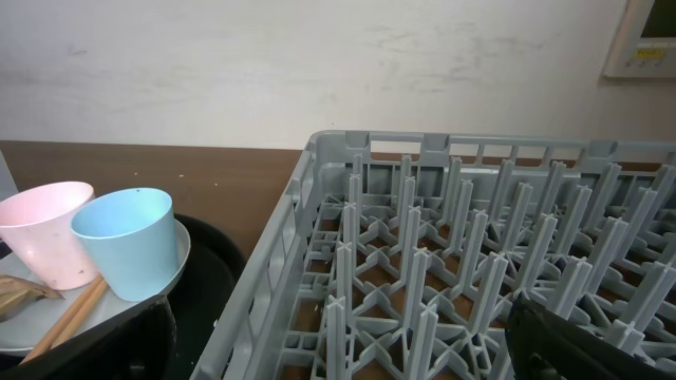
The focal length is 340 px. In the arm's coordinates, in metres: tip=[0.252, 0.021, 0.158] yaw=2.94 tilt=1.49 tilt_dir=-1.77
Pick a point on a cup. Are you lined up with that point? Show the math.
Cup: pixel (130, 217)
Where the gripper would land if lowered straight down: below the image
Error right in the image ≈ -0.186 m
Error up in the image ≈ 0.187 m
Image right, in the arm's axes = (cos(yaw), sin(yaw)) = (cos(2.94), sin(2.94)) = (-0.980, 0.200)
Image up, in the arm's axes = (-sin(yaw), cos(yaw)) = (-0.200, -0.980)
Move = error right × image right + error up × image up = -0.186 × (-0.980, 0.200) + 0.187 × (-0.200, -0.980) = (0.145, -0.220) m
New position = tip + move = (0.252, 0.021) + (0.145, -0.220) = (0.397, -0.199) m
Distance to move = √(0.145² + (-0.220)²) = 0.263 m
Lined up (within 0.02 m)? 0.263 ≥ 0.02, so no
